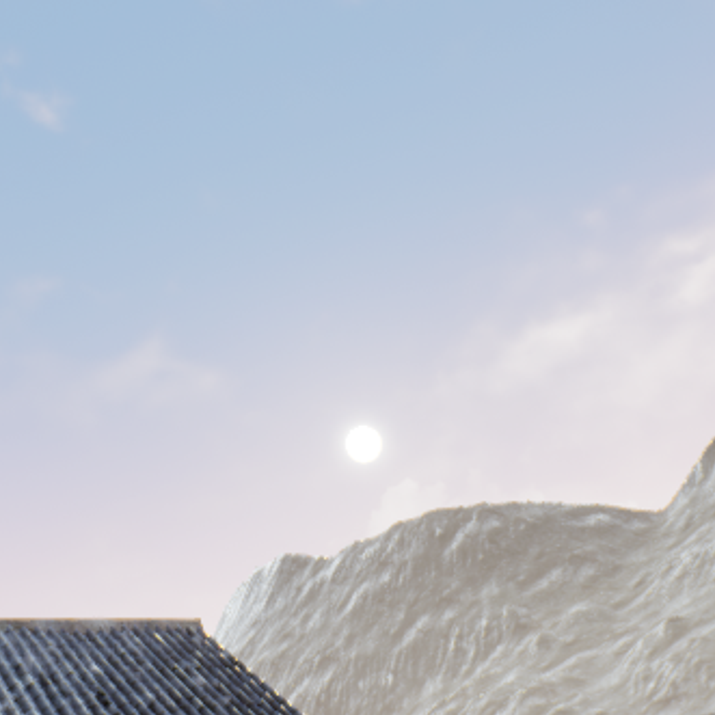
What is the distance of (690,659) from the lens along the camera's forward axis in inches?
2309

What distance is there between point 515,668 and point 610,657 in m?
10.8

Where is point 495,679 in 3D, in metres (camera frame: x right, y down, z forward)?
(13.03, 32.10, 76.24)

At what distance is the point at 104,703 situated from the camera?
7.81m

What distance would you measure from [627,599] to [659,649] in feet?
64.8

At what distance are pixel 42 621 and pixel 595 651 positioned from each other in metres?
73.8

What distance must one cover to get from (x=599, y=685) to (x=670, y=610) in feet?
44.5

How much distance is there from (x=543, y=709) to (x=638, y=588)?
27798mm

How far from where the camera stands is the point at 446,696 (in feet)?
263

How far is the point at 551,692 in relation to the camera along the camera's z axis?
215 feet

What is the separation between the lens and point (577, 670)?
227 feet

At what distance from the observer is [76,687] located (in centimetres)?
791

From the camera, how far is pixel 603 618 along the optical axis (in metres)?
80.2

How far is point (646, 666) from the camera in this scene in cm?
6221

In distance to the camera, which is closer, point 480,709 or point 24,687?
point 24,687

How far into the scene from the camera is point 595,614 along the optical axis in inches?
3206

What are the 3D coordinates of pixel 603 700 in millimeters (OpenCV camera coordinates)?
(18700, 26755, 60915)

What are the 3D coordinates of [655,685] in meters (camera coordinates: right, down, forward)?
(21.76, 24.37, 58.56)

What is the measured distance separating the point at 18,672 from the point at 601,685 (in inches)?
2585
